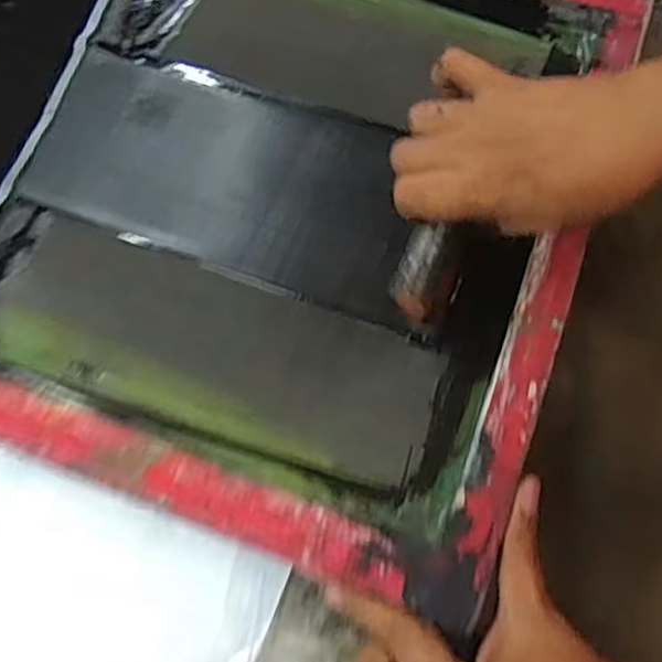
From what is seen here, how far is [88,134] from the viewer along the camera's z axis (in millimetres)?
536

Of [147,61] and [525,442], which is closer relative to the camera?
[525,442]

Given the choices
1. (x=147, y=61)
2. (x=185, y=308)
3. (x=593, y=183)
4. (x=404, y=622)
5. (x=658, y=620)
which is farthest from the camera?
(x=658, y=620)

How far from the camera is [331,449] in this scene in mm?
453

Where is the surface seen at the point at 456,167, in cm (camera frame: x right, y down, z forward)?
(6.3, -8.3, 35.9)

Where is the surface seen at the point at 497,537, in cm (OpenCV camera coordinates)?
(8.9, 10.3, 39.7)

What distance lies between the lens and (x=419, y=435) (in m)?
0.44

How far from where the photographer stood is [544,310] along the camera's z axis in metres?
0.41

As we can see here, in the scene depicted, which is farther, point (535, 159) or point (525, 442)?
point (525, 442)

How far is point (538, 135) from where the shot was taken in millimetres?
340

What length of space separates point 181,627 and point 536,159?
315 millimetres

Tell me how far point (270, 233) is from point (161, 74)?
0.502ft

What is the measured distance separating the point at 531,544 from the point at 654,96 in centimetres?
23.8

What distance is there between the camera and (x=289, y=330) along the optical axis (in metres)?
0.47

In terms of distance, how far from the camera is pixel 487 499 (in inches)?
15.77

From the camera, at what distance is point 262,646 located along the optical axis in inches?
17.52

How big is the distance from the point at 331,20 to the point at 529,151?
251 millimetres

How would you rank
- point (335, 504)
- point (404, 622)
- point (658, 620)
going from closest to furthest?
point (404, 622) < point (335, 504) < point (658, 620)

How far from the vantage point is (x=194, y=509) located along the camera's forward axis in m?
0.43

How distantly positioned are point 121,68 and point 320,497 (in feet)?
1.08

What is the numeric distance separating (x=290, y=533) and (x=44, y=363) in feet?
0.63

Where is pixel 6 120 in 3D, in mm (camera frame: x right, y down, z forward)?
(-357, -245, 881)

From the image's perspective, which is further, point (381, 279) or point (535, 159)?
point (381, 279)
